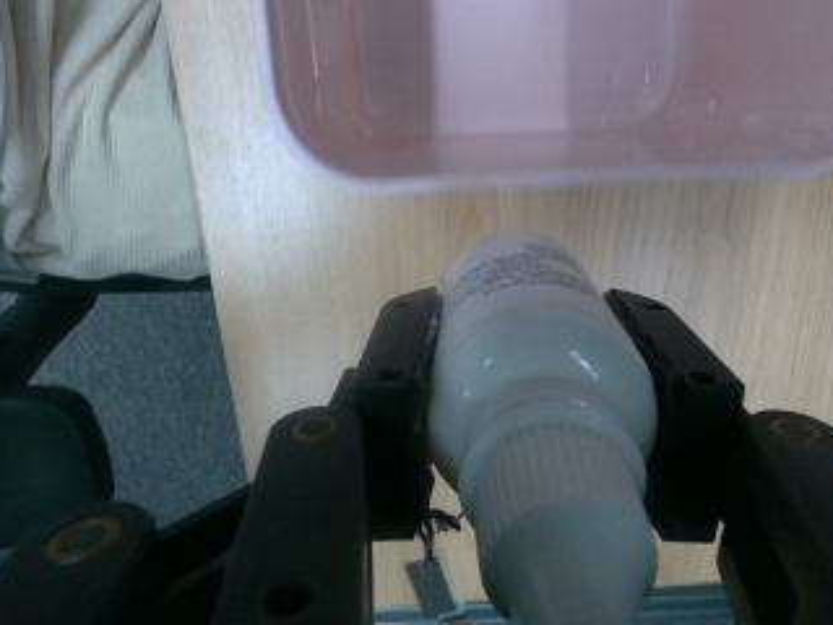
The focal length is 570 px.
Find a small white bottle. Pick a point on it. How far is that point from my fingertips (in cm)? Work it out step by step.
Where the fingertips would meet: at (509, 345), depth ~ 11.2 cm
Small white bottle: at (545, 407), depth ~ 6.8 cm
Ahead = object depth - fingertip depth = 6.8 - 11.2 = -4.4 cm
Right of the fingertips ~ 0.1 cm
Down from the fingertips ~ 0.5 cm
Distance = sqrt(ahead**2 + right**2 + down**2) = sqrt((-4.4)**2 + 0.1**2 + 0.5**2) = 4.4 cm
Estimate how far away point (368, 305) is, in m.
0.282
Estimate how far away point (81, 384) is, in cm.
92.5
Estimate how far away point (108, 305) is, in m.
0.881
